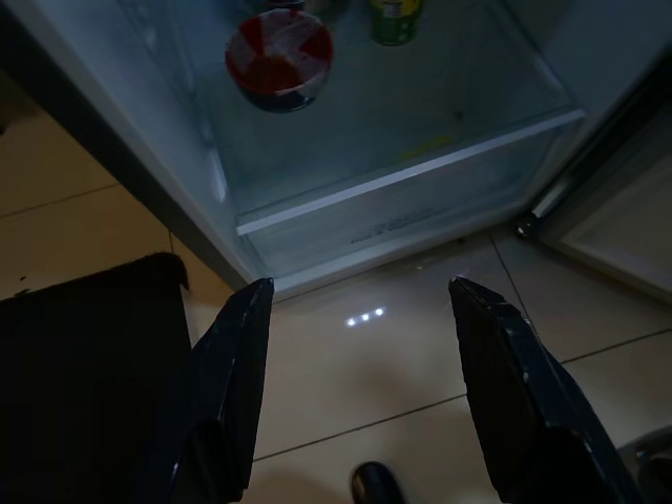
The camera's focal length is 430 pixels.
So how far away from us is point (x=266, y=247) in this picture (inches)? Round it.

22 inches from the camera.

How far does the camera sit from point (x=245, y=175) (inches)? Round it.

Roughly 21 inches.

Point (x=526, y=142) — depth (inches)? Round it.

It's about 21 inches away.

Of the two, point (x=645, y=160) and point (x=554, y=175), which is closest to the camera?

Point (x=645, y=160) is closer to the camera.

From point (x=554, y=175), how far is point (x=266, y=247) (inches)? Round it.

Close to 17 inches.

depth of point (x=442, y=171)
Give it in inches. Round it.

Depth: 20 inches.

